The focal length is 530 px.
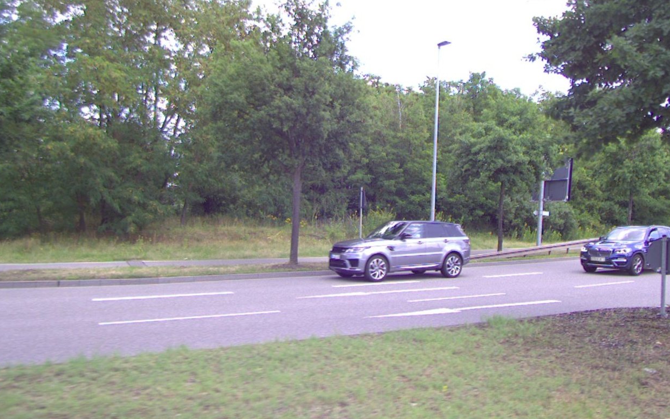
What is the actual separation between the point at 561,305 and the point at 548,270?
29.0 ft

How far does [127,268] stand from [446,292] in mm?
9538

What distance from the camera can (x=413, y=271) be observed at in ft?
59.0

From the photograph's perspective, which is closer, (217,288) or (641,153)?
(217,288)

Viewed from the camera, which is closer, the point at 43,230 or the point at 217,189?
the point at 43,230

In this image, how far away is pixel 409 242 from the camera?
16112mm

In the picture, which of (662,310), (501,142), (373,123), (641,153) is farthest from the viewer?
(641,153)

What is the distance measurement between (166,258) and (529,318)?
1496 cm

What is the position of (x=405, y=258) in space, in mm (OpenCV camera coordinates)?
(2146, 1439, 16083)

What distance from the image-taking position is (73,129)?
2004cm

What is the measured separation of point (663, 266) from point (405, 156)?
82.0 feet

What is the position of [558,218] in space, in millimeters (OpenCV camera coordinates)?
(14678, 560, 34634)

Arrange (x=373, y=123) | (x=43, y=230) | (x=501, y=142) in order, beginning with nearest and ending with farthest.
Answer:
(x=373, y=123)
(x=501, y=142)
(x=43, y=230)

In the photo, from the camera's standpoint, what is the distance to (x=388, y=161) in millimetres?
32985

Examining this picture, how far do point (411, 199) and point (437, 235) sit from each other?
15.9 metres

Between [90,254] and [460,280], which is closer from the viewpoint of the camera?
[460,280]

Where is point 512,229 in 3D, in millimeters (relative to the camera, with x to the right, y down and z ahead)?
(11863, 1285, 35198)

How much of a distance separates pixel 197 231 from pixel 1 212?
8.46 meters

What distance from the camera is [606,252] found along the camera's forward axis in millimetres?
18955

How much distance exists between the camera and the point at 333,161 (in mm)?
19617

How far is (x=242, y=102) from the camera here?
1711cm

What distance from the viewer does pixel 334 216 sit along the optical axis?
33968mm

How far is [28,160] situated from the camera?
74.2 feet
